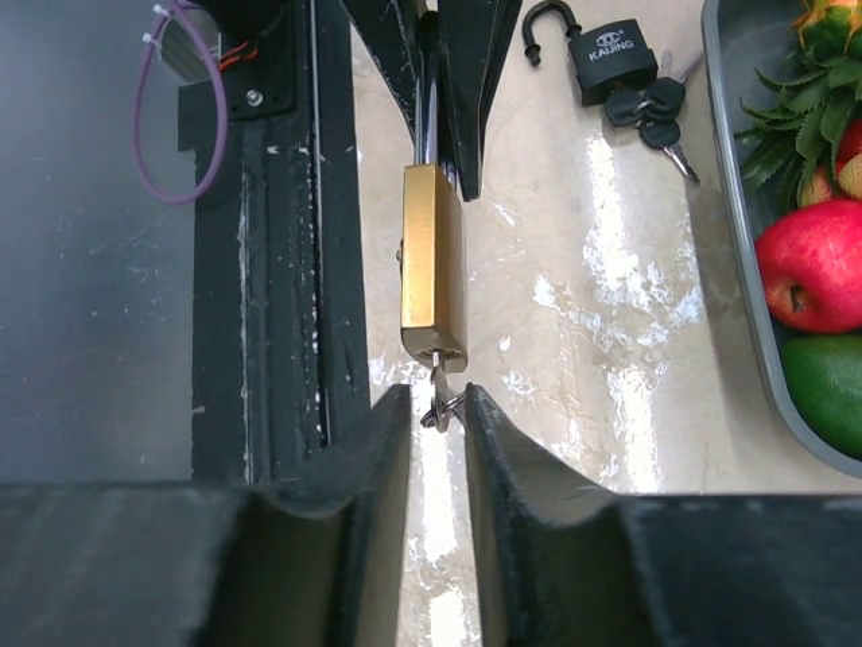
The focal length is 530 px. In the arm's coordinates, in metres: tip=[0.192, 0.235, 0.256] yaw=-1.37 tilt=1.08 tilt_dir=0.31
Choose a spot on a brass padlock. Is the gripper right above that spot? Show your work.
Brass padlock: at (433, 248)
Spot straight below the gripper: (436, 395)
Offset right in the image ≈ 0.002 m
Offset up in the image ≈ 0.036 m
Image right, in the arm's axes = (cos(yaw), sin(yaw)) = (cos(-1.37), sin(-1.37)) = (0.199, -0.980)
Image up, in the arm's axes = (-sin(yaw), cos(yaw)) = (0.980, 0.199)
Move = offset right × image right + offset up × image up = 0.002 × (0.199, -0.980) + 0.036 × (0.980, 0.199) = (0.036, 0.005) m
Target = tip + move = (0.192, 0.235) + (0.036, 0.005) = (0.228, 0.240) m
Distance to move = √(0.036² + 0.005²) = 0.036 m
Lined up (within 0.02 m)? 0.036 ≥ 0.02, so no
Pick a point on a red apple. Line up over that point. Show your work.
Red apple: at (810, 252)
Spot straight below the gripper: (436, 395)
Offset right in the image ≈ 0.177 m
Offset up in the image ≈ 0.089 m
Image right, in the arm's axes = (cos(yaw), sin(yaw)) = (cos(-1.37), sin(-1.37)) = (0.199, -0.980)
Image up, in the arm's axes = (-sin(yaw), cos(yaw)) = (0.980, 0.199)
Move = offset right × image right + offset up × image up = 0.177 × (0.199, -0.980) + 0.089 × (0.980, 0.199) = (0.122, -0.156) m
Target = tip + move = (0.192, 0.235) + (0.122, -0.156) = (0.314, 0.079) m
Distance to move = √(0.122² + (-0.156)²) = 0.198 m
Lined up before the move (within 0.02 m)? 0.198 ≥ 0.02, so no
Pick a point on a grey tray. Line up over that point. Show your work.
Grey tray: at (746, 33)
Spot straight below the gripper: (436, 395)
Offset right in the image ≈ 0.182 m
Offset up in the image ≈ 0.277 m
Image right, in the arm's axes = (cos(yaw), sin(yaw)) = (cos(-1.37), sin(-1.37)) = (0.199, -0.980)
Image up, in the arm's axes = (-sin(yaw), cos(yaw)) = (0.980, 0.199)
Move = offset right × image right + offset up × image up = 0.182 × (0.199, -0.980) + 0.277 × (0.980, 0.199) = (0.308, -0.123) m
Target = tip + move = (0.192, 0.235) + (0.308, -0.123) = (0.500, 0.112) m
Distance to move = √(0.308² + (-0.123)²) = 0.332 m
Lined up before the move (within 0.02 m)? 0.332 ≥ 0.02, so no
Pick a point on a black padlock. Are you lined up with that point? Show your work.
Black padlock: at (612, 57)
Spot straight below the gripper: (436, 395)
Offset right in the image ≈ 0.084 m
Offset up in the image ≈ 0.259 m
Image right, in the arm's axes = (cos(yaw), sin(yaw)) = (cos(-1.37), sin(-1.37)) = (0.199, -0.980)
Image up, in the arm's axes = (-sin(yaw), cos(yaw)) = (0.980, 0.199)
Move = offset right × image right + offset up × image up = 0.084 × (0.199, -0.980) + 0.259 × (0.980, 0.199) = (0.271, -0.031) m
Target = tip + move = (0.192, 0.235) + (0.271, -0.031) = (0.463, 0.204) m
Distance to move = √(0.271² + (-0.031)²) = 0.273 m
Lined up (within 0.02 m)? 0.273 ≥ 0.02, so no
